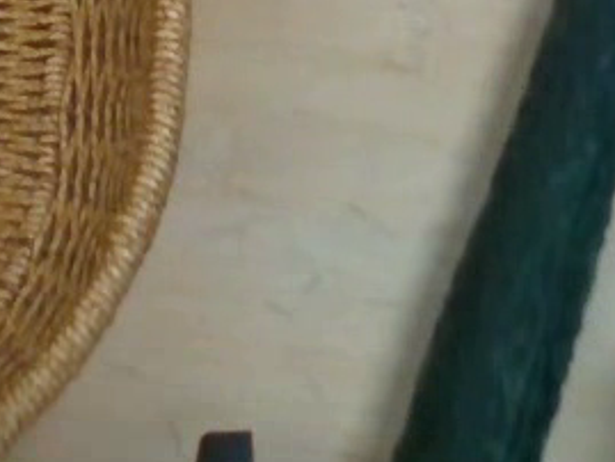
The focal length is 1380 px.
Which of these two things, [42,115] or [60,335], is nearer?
[60,335]

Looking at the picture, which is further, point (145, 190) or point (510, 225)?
point (510, 225)

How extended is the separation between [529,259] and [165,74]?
107mm

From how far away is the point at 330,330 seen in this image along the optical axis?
0.38 metres

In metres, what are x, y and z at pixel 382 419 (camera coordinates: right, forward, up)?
(0.020, 0.372, -0.051)

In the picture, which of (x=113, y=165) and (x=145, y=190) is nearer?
(x=145, y=190)

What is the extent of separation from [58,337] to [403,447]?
0.10 m

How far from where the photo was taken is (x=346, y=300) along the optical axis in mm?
384

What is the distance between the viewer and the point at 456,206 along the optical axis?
15.39 inches

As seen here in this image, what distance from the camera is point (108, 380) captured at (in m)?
0.38

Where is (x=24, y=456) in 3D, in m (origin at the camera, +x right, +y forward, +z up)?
(-0.076, 0.372, -0.061)

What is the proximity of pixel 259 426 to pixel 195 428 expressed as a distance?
17 millimetres

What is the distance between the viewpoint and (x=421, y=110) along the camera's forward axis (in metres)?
0.40

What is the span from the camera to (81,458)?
0.37 metres

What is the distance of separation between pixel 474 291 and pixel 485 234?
0.056ft

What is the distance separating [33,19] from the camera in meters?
0.41

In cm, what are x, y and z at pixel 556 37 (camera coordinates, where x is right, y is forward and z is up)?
(6.9, 38.9, 5.4)

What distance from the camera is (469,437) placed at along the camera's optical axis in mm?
348

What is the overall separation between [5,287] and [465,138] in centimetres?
13.6

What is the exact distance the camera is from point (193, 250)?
39.0 cm

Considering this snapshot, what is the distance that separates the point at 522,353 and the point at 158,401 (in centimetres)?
9.9
